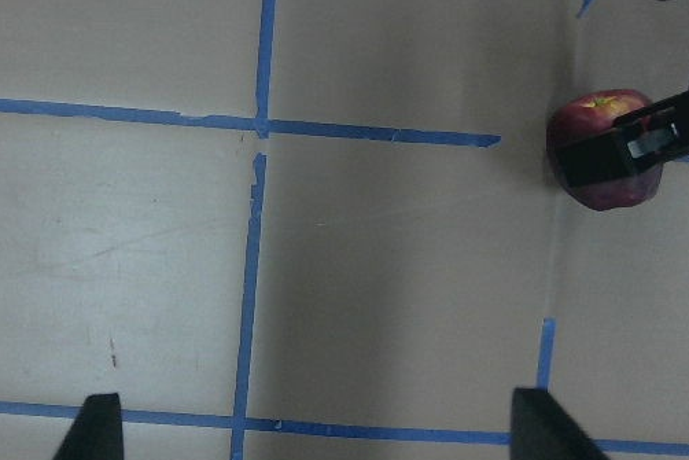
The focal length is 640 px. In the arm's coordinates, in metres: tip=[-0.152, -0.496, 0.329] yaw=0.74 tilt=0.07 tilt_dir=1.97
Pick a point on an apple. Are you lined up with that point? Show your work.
Apple: at (590, 114)
Where the gripper would land: (272, 230)
Gap right in the picture ~ 0.219 m
Gap up in the picture ~ 0.082 m
Picture right, in the arm's axes = (cos(yaw), sin(yaw)) = (cos(0.74), sin(0.74)) = (0.738, 0.674)
Picture up, in the arm's axes = (-sin(yaw), cos(yaw)) = (-0.674, 0.738)
Move = gap right * picture right + gap up * picture up = 0.219 * (0.738, 0.674) + 0.082 * (-0.674, 0.738) = (0.106, 0.208) m
Goal = tip + move = (-0.152, -0.496) + (0.106, 0.208) = (-0.046, -0.288) m
Length of the move = sqrt(0.106**2 + 0.208**2) = 0.233 m
Lined up (within 0.02 m)? 0.233 >= 0.02, so no
